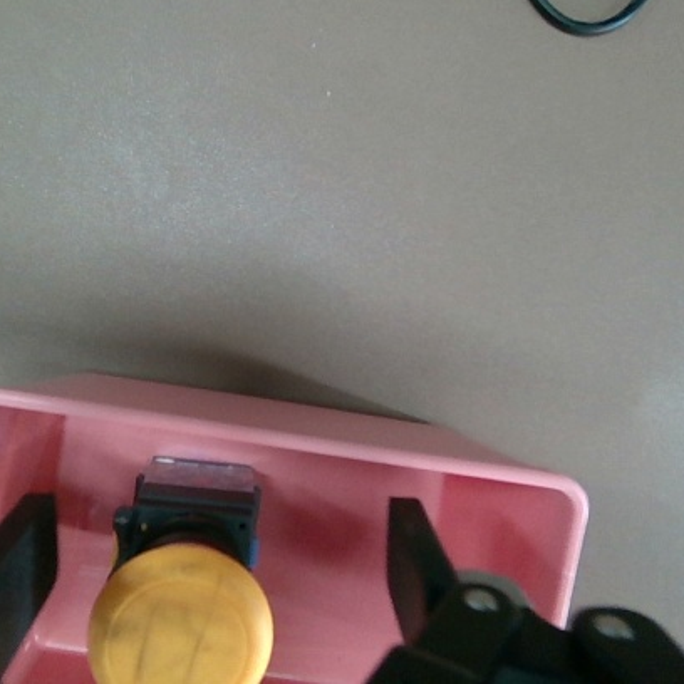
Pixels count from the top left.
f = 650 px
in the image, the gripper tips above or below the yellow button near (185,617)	above
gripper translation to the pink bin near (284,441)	14 millimeters right, 24 millimeters up, 10 millimeters back
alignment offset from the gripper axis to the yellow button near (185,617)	7 millimeters left, 4 millimeters down
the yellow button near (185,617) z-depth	131 millimeters
